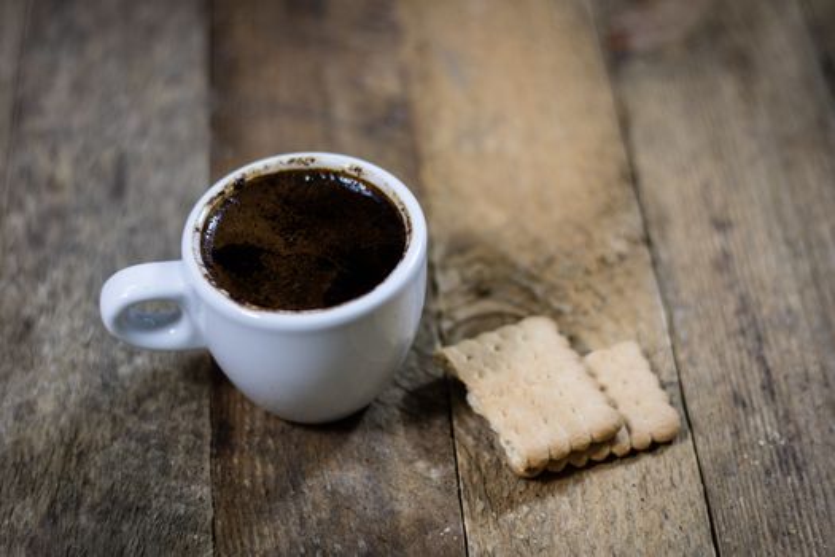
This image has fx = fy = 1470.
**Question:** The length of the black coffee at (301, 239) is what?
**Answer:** 5.6 centimeters

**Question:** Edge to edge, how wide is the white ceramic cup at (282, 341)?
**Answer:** 6.8 centimeters

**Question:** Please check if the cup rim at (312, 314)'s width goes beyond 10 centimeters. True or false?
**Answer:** False

